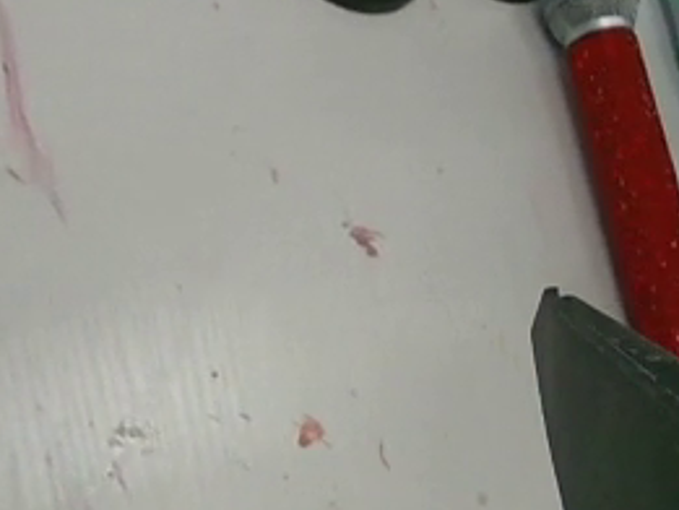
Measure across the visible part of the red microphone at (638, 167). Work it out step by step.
True size: about 4.0 cm
Endpoints: (594, 178), (672, 159)
Apparent size = sqrt((672 - 594)^2 + (178 - 159)^2) = 80 px
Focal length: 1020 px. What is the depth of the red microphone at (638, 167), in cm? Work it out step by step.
Distance from the camera = focal length * true size / apparent size = 1020 * 4.0 / 80 = 51.0 cm
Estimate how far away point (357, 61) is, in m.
0.486
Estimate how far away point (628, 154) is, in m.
0.520
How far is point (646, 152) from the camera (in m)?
0.519
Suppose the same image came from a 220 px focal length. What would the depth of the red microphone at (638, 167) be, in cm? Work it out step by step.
Distance from the camera = focal length * true size / apparent size = 220 * 4.0 / 80 = 11.0 cm
